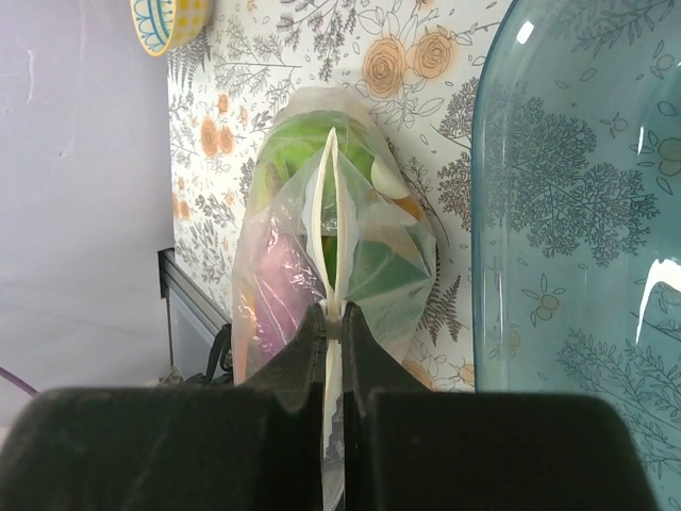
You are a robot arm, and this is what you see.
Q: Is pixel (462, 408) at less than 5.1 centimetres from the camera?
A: yes
